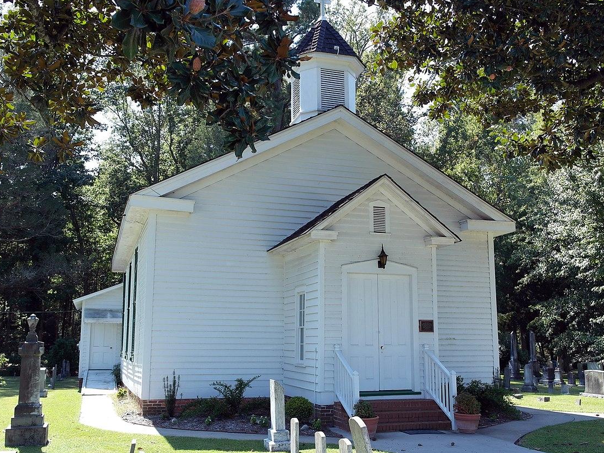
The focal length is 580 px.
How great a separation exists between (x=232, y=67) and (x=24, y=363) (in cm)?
876

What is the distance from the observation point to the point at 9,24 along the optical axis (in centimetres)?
780

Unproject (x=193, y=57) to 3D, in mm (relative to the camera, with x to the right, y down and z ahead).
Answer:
(-1075, -1668, 5747)

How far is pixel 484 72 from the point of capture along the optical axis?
34.7 feet

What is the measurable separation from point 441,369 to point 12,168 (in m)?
32.4

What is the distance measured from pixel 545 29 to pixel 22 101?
106ft

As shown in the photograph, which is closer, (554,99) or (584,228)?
(554,99)

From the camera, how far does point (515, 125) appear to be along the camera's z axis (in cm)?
4692

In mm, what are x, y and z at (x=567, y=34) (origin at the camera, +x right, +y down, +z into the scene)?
(4372, -3156, 9618)

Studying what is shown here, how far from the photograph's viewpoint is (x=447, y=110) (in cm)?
1294

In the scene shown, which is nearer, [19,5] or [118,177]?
[19,5]

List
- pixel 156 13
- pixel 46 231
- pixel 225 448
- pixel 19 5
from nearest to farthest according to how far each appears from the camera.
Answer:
1. pixel 156 13
2. pixel 19 5
3. pixel 225 448
4. pixel 46 231

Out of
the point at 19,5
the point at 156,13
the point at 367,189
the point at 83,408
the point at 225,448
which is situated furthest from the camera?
the point at 83,408

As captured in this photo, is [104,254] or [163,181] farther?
[104,254]

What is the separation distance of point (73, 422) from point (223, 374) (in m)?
3.50

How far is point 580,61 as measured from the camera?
9.31 meters

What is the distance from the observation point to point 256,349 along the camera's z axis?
1420cm

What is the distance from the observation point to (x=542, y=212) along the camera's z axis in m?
34.3

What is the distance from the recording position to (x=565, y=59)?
30.4 feet

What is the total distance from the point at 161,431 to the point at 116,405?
477 cm

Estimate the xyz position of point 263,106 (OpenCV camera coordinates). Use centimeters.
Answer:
(-41, -127, 618)

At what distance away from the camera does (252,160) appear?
48.3 feet

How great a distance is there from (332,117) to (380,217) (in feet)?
12.1
